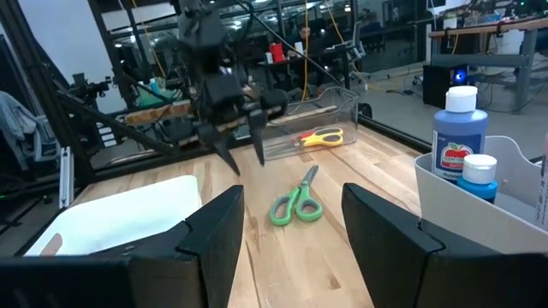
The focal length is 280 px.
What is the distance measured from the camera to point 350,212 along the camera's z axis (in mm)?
97

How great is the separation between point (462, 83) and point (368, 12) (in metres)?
1.98

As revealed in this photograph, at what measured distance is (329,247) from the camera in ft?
1.20

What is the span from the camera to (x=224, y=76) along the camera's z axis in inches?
15.23

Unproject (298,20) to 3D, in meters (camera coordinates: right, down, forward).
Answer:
(0.355, -1.950, 4.048)

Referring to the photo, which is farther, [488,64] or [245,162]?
[488,64]

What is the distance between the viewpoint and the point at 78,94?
1.75 meters

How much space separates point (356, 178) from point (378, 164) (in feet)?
0.21

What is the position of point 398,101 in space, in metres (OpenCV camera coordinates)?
(1.670, -0.711, 3.717)

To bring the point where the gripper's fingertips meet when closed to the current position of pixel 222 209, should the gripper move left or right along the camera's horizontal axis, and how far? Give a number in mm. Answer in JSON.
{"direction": "left", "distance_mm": 26}

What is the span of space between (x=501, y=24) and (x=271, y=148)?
127.95 inches

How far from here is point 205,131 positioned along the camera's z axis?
16.33 inches

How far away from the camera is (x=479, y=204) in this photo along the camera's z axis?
0.26 metres

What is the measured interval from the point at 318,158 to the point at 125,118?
155.2cm

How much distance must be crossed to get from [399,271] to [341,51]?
4681 mm

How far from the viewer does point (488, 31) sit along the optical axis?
276.6 cm

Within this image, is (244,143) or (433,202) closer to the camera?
(433,202)

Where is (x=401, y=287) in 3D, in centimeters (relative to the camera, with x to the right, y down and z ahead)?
(3.1, 3.3, 6.8)

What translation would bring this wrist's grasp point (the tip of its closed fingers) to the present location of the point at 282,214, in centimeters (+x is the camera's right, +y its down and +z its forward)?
(0.2, 7.8, 34.0)

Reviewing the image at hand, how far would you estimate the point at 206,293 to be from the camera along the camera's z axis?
0.07 meters

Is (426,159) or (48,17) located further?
(48,17)

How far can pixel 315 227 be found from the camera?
40.4 cm

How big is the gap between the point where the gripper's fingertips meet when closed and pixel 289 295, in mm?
245

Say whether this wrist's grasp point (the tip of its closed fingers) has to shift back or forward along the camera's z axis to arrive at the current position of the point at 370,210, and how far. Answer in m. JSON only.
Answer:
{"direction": "back", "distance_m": 0.027}

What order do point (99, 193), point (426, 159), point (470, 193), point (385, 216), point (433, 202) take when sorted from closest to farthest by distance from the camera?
point (385, 216), point (470, 193), point (433, 202), point (426, 159), point (99, 193)

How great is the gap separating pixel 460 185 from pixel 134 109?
1.99 meters

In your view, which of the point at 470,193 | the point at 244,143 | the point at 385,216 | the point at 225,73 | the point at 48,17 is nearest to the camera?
the point at 385,216
